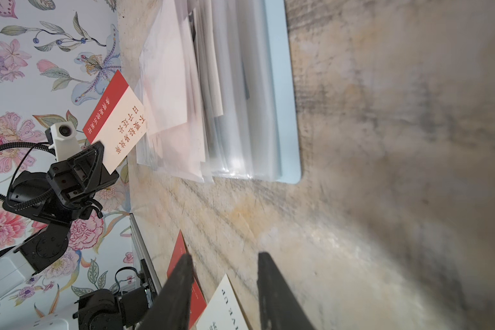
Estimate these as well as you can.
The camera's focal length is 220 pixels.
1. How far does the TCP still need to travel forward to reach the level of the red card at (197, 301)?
Roughly 9.5 centimetres.
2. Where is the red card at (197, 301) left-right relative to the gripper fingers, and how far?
3.3 centimetres to the left.
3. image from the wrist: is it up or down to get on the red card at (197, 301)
Down.
